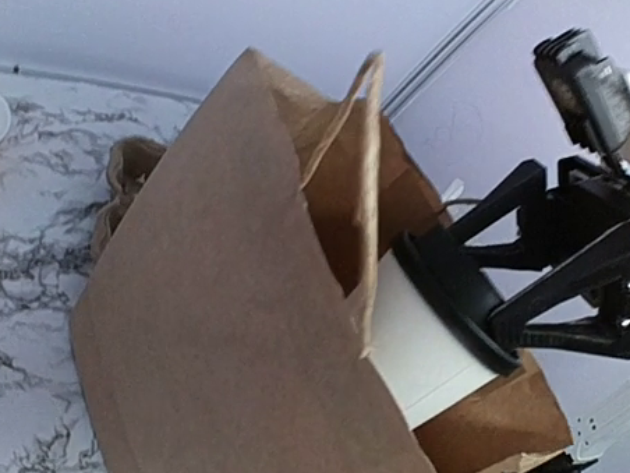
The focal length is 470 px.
Question: Does the surface at (265, 257) sit beyond the 10 centimeters mark from the camera? (Y/N)
Answer: Y.

Question: Range to the surface at (243, 110)? No need to be exact.
Answer: The camera is 23 centimeters from the surface at (243, 110).

Question: Relative to the camera, is the surface at (276, 239) farther off than the surface at (191, 32)? (Y/N)
Answer: N.

Question: Tell me how far into the scene the surface at (370, 378) sits, measured from the camera. No need to be exact.
Answer: About 16 centimeters from the camera.

Question: Tell me the distance between the camera and the surface at (407, 399). No need to be exact.
Answer: Roughly 21 centimeters from the viewpoint.

Question: I want to know how far the surface at (101, 31) is from the camera. No need to be exact.
Answer: Maybe 60 centimeters.

